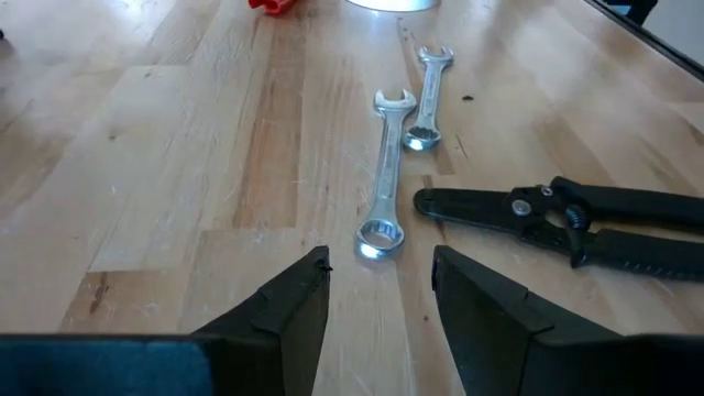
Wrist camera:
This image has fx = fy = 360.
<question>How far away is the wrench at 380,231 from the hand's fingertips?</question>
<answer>5.8 centimeters</answer>
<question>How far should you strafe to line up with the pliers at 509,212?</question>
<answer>6.3 centimeters to the right</answer>
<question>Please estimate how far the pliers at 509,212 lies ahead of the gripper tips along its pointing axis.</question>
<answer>5.9 centimeters</answer>
